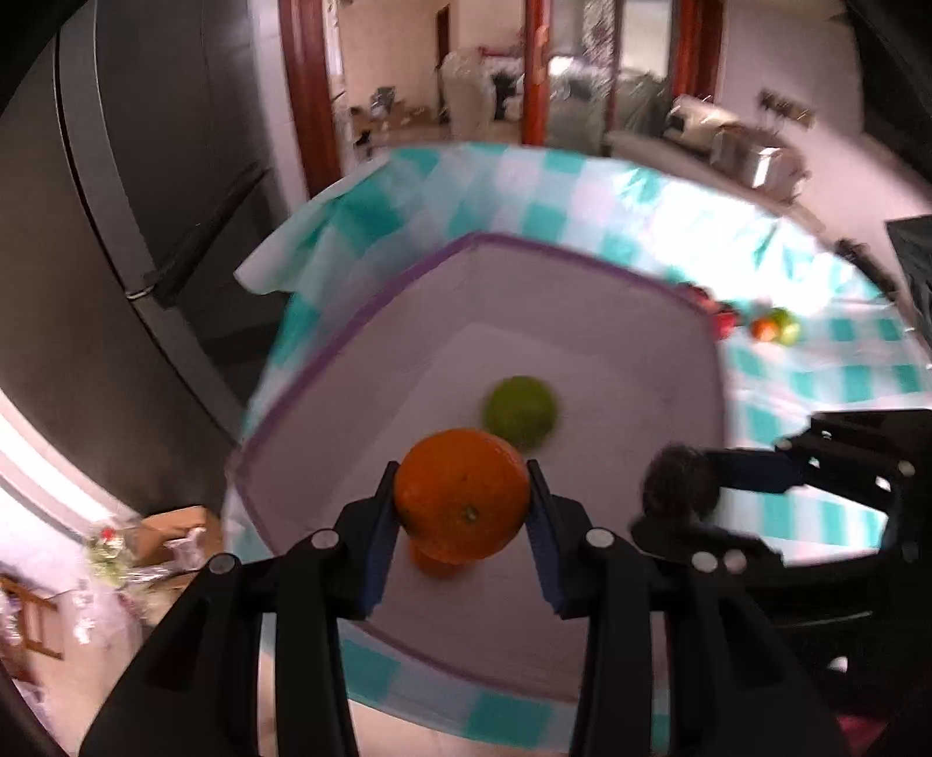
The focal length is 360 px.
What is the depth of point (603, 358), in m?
0.36
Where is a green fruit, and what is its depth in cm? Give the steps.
Pixel: (519, 411)
Edge pixels: (491, 393), (553, 427)
Size in pixels = sqrt((553 - 491)^2 + (427 - 393)^2) = 71 px
True size: about 5.8 cm
Distance from the camera = focal length * true size / size in pixels = 360 * 5.8 / 71 = 29.4 cm
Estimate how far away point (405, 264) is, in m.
0.31
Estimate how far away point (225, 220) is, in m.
0.52
